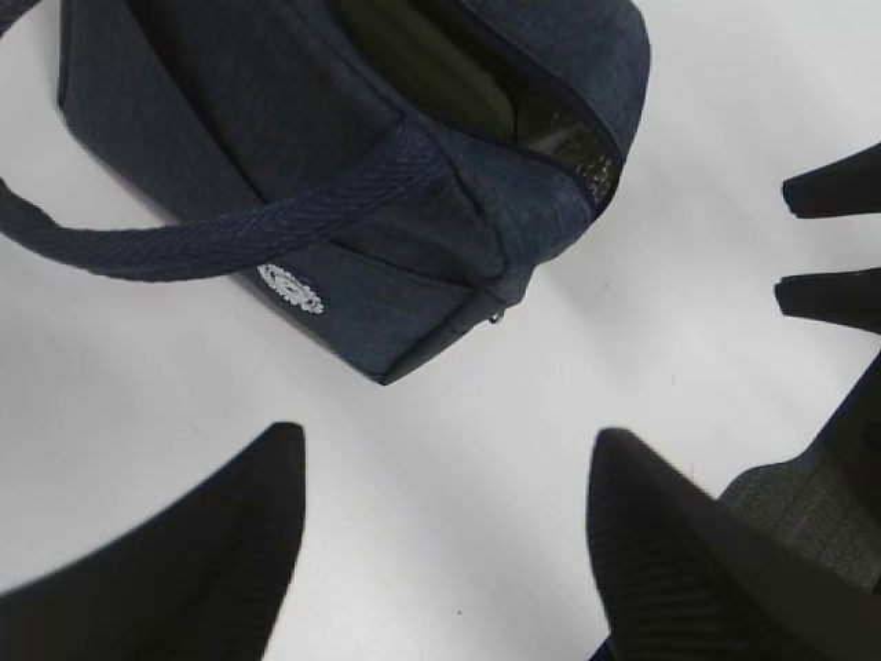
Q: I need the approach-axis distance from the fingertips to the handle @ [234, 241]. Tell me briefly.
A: The handle @ [234, 241]: 5 cm.
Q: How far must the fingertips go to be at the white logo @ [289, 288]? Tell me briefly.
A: 18 cm in a straight line.
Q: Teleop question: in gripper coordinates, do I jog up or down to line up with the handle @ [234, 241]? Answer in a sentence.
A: The gripper should go up.
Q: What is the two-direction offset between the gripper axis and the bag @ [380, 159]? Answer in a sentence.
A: Shift 2 cm left and 5 cm up.
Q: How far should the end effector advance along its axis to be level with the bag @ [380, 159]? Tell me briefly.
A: 6 cm forward.
